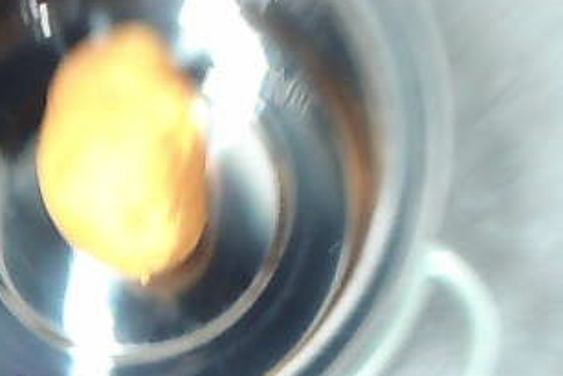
the potato estimated length: 9.8 centimetres
the potato physical width: 6.4 centimetres
the pot or the side handle farther away: the side handle
depth of the potato: 29.8 centimetres
